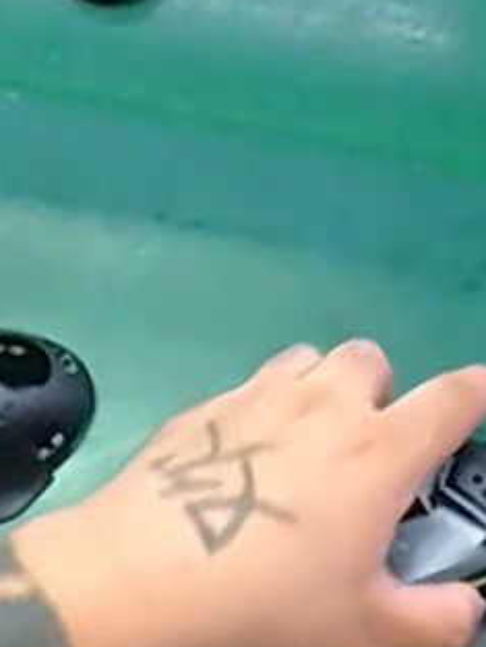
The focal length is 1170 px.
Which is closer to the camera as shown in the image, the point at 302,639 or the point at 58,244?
the point at 302,639

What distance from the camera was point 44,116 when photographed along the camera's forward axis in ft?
1.683

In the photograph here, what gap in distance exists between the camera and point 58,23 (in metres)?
0.541

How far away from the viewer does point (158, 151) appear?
50.4cm

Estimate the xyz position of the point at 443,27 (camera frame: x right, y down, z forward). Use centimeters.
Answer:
(9.0, -13.2, 54.0)

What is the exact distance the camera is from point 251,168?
1.639ft

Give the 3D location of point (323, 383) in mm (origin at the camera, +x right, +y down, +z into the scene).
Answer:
(26, 19, 373)

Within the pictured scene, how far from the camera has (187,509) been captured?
330 mm

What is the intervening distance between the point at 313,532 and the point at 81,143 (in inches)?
9.32

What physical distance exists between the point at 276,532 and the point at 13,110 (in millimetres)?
263

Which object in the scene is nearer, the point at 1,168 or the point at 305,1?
the point at 1,168

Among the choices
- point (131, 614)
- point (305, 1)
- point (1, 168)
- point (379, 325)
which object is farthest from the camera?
point (305, 1)

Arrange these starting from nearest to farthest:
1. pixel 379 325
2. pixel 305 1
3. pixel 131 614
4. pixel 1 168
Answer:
pixel 131 614 → pixel 379 325 → pixel 1 168 → pixel 305 1

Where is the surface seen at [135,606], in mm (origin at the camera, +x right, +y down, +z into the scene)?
(-29, 77, 311)

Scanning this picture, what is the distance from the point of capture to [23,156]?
1.645ft

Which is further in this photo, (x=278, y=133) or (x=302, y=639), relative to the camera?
(x=278, y=133)

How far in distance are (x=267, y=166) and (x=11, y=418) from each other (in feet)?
0.524

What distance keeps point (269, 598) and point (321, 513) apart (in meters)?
0.029

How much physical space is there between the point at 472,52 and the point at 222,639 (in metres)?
0.318

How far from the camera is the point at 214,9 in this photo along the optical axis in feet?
1.804

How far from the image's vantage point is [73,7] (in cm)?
54.9

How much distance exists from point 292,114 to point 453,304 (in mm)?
122

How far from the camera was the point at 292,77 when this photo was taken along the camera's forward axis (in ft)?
1.739
